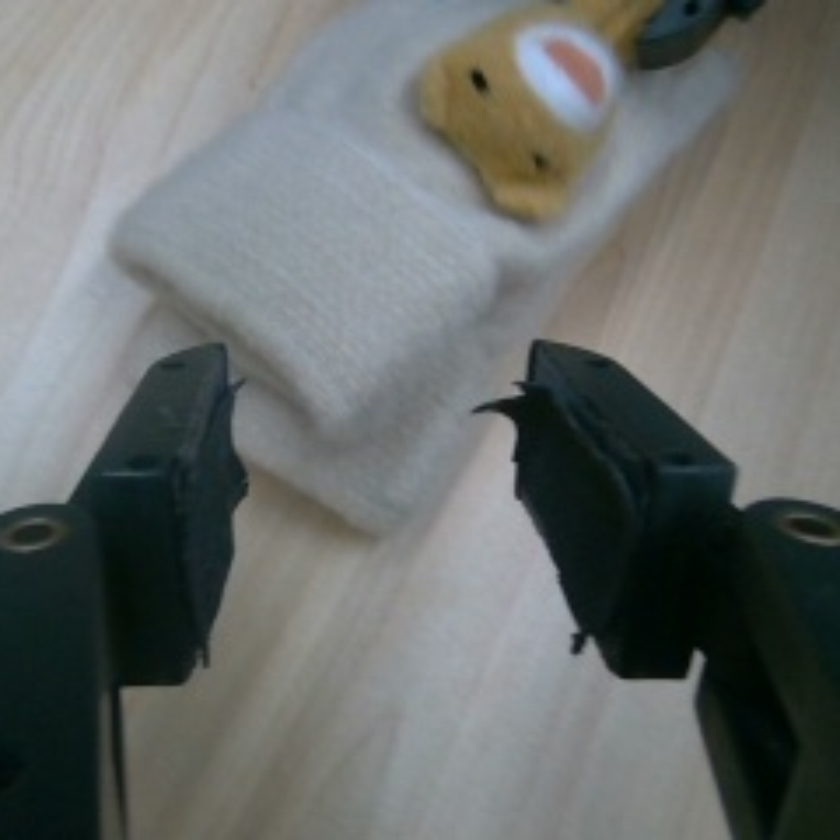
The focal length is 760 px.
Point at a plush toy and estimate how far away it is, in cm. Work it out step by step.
Pixel: (523, 82)
Edges: (447, 49), (608, 118)
Size in the image = sqrt((608 - 447)^2 + (118 - 49)^2) = 175 px
Actual size ≈ 3.7 cm
Depth = focal length * actual size / size in the image = 760 * 3.7 / 175 = 16.1 cm
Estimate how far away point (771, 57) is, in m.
0.25
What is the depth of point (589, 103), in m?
0.16
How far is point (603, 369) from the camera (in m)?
0.10
